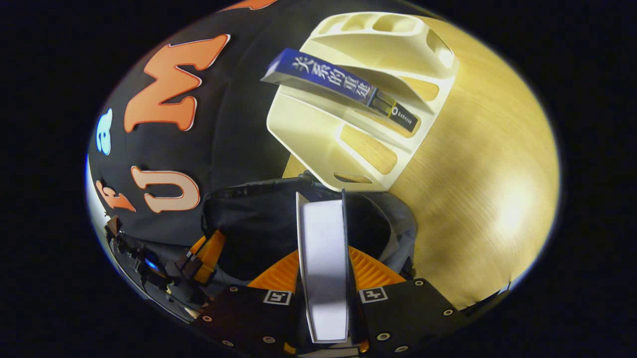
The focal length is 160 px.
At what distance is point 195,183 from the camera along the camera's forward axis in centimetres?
47.8

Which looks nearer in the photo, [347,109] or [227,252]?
[227,252]

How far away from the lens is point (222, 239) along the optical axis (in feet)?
0.75

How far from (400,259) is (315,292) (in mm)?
176

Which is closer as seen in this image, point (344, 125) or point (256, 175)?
point (344, 125)

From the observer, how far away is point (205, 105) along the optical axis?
0.31 meters

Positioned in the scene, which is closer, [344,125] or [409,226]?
[409,226]

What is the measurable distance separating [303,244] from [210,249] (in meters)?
0.20

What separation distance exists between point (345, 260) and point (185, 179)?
630 mm

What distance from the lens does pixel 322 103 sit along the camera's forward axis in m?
0.32

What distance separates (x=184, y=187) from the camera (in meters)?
0.45

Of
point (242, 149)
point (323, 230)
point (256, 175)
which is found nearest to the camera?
point (323, 230)

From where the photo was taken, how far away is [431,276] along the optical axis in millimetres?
173

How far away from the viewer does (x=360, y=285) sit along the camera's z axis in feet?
0.25

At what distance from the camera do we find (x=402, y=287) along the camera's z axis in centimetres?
6.1

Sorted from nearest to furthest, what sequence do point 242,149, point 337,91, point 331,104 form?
point 337,91
point 331,104
point 242,149

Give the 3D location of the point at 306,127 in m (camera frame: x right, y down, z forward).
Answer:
(-0.032, -0.148, 0.349)

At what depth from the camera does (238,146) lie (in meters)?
0.49

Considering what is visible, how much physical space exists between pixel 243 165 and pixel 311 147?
388 mm

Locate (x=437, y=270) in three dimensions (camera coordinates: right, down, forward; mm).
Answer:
(193, 164, 167)

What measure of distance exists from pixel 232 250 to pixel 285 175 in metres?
0.48

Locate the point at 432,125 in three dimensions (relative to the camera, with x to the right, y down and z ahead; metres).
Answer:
(0.179, -0.105, 0.191)

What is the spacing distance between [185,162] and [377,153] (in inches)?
23.24
